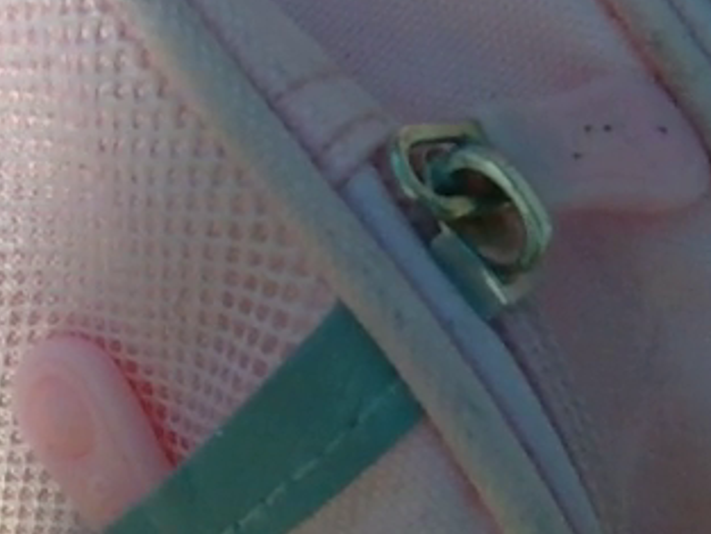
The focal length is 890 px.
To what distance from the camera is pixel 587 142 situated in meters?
0.083

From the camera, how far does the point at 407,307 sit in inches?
2.72

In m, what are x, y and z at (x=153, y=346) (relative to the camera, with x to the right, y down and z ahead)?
(-0.018, 0.007, 0.077)

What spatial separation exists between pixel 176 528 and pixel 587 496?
0.118 ft

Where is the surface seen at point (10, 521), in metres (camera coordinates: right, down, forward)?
(-0.034, 0.025, 0.086)

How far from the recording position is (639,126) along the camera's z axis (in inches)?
3.34

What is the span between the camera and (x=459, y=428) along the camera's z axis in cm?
7.0

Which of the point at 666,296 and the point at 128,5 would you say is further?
the point at 666,296

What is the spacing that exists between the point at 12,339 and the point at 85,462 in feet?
0.043

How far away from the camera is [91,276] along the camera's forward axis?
0.076 m

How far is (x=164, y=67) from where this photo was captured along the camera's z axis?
0.069 metres

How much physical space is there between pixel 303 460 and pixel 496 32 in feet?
0.144

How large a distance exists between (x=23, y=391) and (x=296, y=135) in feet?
0.117

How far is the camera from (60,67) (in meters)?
0.070

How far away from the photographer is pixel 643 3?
0.279 ft

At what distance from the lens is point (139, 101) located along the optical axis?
69 millimetres

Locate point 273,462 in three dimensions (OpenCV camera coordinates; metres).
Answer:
(-0.007, 0.016, 0.073)

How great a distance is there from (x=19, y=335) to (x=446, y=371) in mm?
39

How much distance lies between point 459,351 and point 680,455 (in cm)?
3.5
